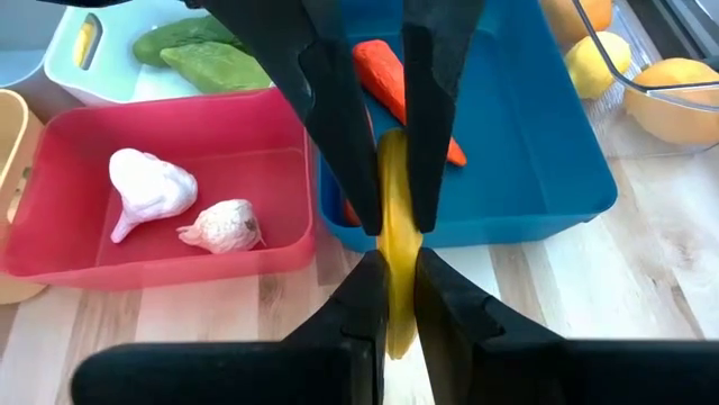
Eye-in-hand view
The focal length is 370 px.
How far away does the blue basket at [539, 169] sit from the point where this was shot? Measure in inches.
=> 11.9 inches
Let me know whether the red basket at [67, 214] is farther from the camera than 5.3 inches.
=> Yes
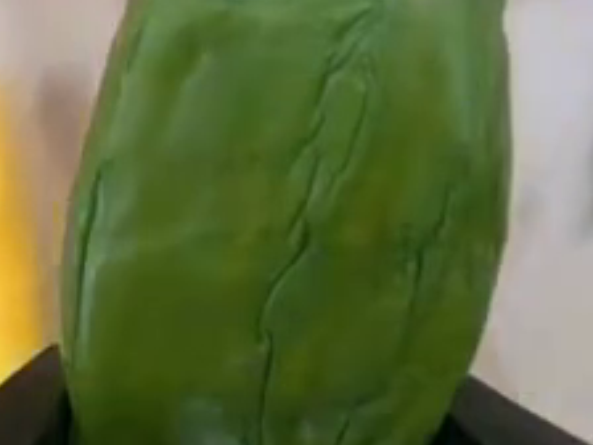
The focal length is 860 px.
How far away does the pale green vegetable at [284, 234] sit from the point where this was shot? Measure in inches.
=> 3.0 inches
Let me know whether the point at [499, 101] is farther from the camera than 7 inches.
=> No
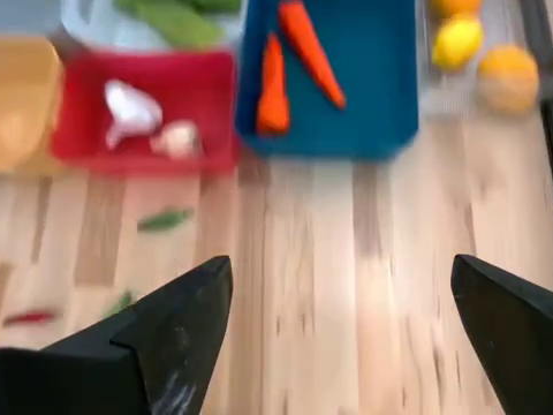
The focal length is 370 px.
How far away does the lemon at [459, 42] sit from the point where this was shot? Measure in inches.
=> 16.4 inches
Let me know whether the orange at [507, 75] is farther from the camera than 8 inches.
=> Yes
